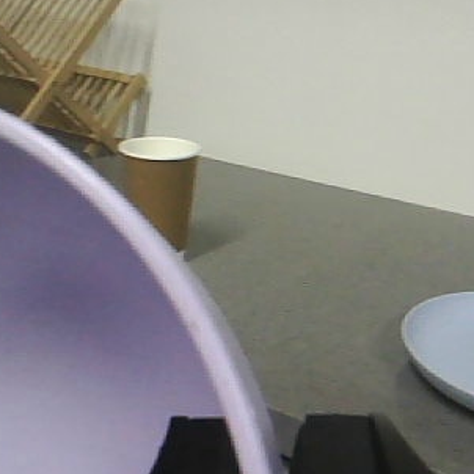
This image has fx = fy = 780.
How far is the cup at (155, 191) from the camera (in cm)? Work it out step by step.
Physical size ≈ 7.3 cm
Edges: (125, 187), (192, 196)
Apparent size = √((192 - 125)² + (196 - 187)²) = 68 px
Depth = focal length · physical size / apparent size = 780 · 7.3 / 68 = 83.7 cm
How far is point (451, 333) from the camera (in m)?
0.748
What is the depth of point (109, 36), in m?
1.411
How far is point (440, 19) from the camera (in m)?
1.101
